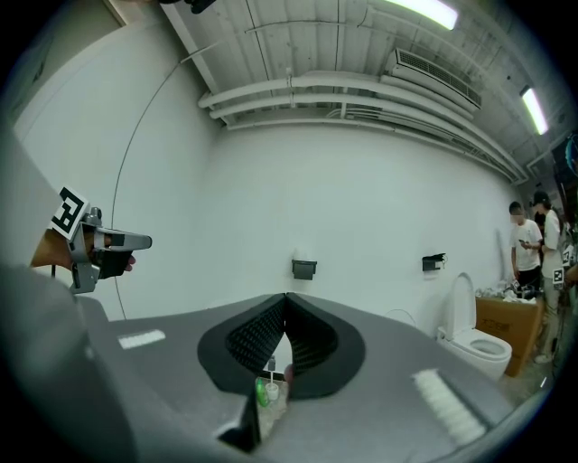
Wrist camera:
the spot at pixel column 195, row 163 depth from viewpoint (feet)	4.6
lens-to-spot at pixel column 171, row 290 distance (feet)	3.6
the spot at pixel column 258, row 133 camera distance (feet)	5.2
farther from viewpoint the spot at pixel column 382, row 177 vs the spot at pixel column 197, row 225	spot at pixel column 197, row 225
depth reading for the spot at pixel column 350, row 230 (feet)	3.8
the spot at pixel column 259, row 217 observed depth (feet)	4.3
